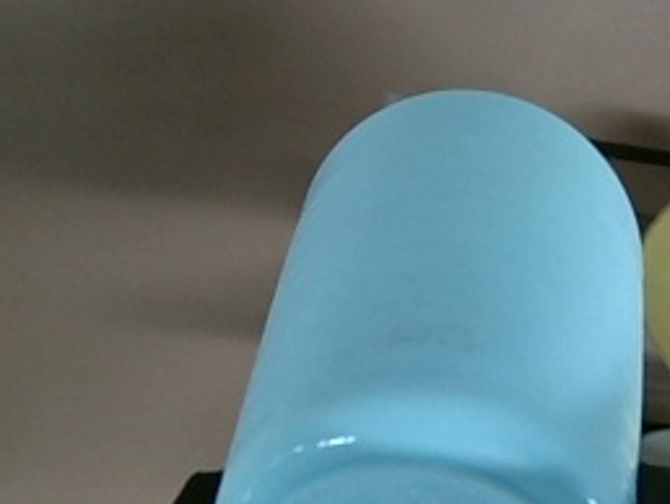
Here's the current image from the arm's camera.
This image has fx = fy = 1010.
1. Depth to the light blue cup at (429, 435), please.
0.123 meters
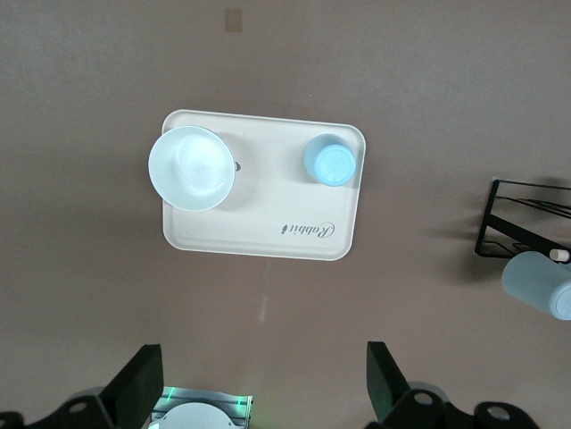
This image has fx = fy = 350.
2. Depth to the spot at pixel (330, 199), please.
0.554 meters
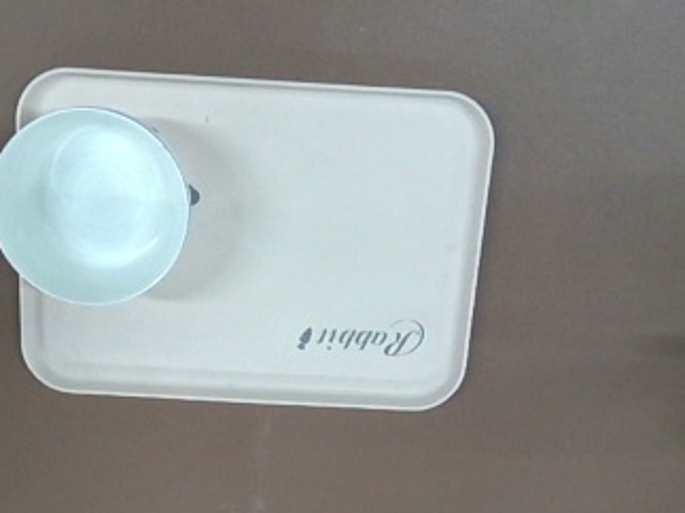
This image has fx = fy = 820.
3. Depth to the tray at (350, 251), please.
0.556 meters
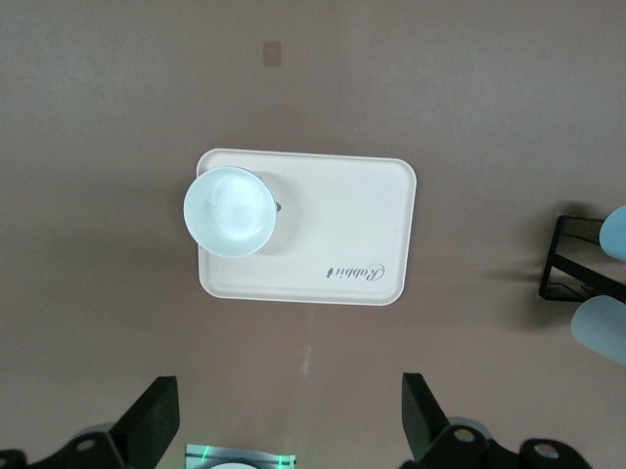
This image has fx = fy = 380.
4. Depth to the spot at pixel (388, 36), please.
0.489 meters
